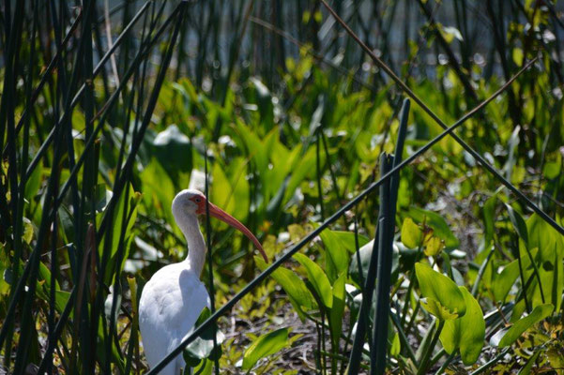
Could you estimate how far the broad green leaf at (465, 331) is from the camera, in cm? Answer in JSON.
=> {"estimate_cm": 205}
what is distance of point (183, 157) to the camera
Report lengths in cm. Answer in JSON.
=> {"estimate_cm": 299}
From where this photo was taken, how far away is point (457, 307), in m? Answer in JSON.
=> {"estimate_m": 2.00}
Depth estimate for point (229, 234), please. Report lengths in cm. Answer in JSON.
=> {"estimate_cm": 292}
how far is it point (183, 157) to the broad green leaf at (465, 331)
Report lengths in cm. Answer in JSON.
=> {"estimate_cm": 113}
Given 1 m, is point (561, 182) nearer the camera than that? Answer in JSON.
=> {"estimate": false}
